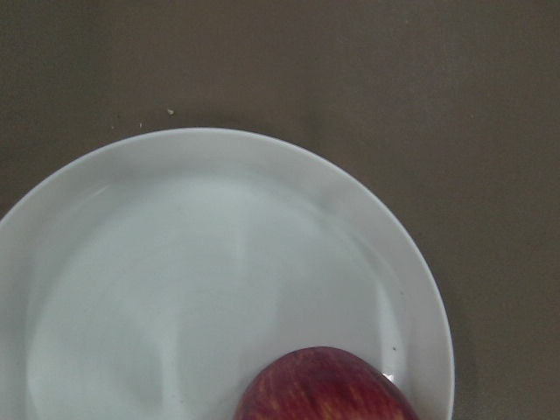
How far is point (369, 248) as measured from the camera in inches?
6.23

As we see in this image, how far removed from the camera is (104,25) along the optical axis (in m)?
0.167

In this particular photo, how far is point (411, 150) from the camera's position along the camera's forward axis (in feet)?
0.561

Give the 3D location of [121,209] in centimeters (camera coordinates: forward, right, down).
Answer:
(15.7, -6.2, -0.1)

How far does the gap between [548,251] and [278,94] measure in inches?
5.20

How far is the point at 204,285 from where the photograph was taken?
6.29 inches

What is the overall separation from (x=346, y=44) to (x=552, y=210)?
11.3cm

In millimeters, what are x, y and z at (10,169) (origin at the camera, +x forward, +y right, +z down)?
(164, -109, -17)

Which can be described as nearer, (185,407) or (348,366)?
(348,366)

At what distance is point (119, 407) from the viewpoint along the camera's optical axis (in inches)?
6.17

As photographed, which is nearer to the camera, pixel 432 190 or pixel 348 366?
pixel 348 366

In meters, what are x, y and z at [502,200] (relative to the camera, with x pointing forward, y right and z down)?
(0.172, 0.095, -0.005)

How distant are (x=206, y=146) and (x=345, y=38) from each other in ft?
0.249

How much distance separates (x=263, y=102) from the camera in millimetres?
169

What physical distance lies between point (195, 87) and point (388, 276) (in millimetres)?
109

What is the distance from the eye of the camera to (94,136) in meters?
0.166

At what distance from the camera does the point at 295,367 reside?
13.4 cm

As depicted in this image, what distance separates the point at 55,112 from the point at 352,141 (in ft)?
0.401

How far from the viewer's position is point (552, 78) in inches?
6.91

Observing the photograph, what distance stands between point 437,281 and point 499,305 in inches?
1.13
